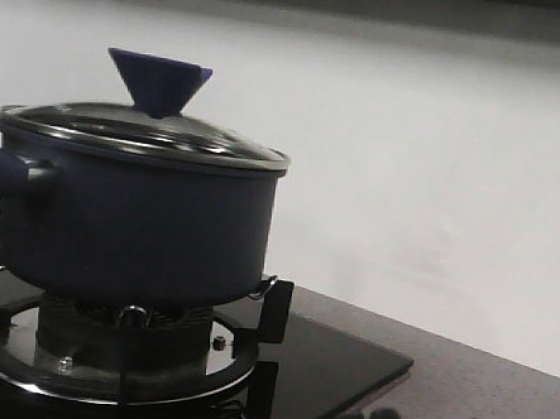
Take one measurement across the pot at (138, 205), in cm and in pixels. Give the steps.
Real size ≈ 14.4 cm
Edges: (94, 302), (144, 54)
Size in the image = √((144 − 94)² + (302 − 54)²) = 253 px
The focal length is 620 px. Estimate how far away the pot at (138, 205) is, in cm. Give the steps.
Depth = focal length × real size / size in the image = 620 × 14.4 / 253 = 35.3 cm
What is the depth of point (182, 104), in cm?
39.4
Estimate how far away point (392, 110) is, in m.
0.592
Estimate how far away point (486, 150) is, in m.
0.560
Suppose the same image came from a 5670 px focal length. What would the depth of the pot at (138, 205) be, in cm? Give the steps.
Depth = focal length × real size / size in the image = 5670 × 14.4 / 253 = 322.7 cm
